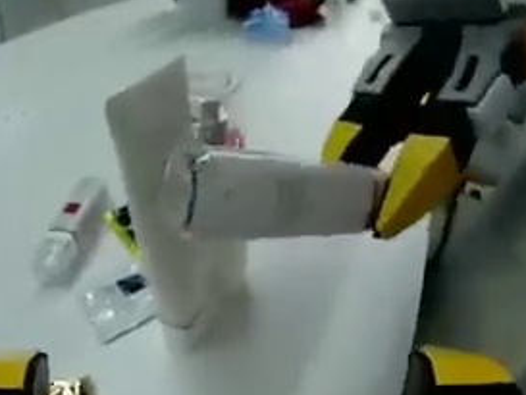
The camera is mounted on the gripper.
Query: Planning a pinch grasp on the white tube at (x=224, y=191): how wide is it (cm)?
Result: 2.7
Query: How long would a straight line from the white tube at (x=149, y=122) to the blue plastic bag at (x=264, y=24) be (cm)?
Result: 74.6
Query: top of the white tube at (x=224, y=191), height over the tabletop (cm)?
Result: 18.2
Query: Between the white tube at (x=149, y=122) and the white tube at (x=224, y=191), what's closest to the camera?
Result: white tube at (x=224, y=191)
